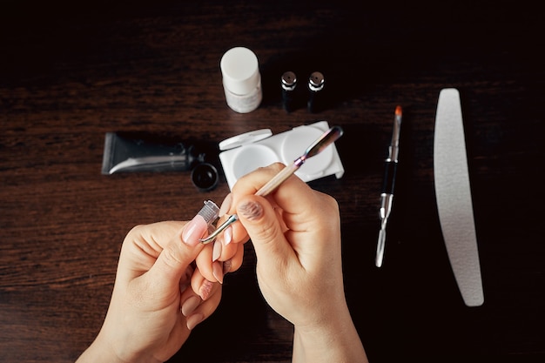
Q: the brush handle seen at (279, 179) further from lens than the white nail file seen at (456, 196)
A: no
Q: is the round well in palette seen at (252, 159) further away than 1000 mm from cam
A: no
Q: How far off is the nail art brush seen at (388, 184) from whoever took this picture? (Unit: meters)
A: 0.552 m
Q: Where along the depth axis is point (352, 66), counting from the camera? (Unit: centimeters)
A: 59.1 cm
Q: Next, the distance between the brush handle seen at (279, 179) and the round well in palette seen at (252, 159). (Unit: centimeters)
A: 12.0 cm
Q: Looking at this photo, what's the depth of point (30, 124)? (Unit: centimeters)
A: 58.0 cm
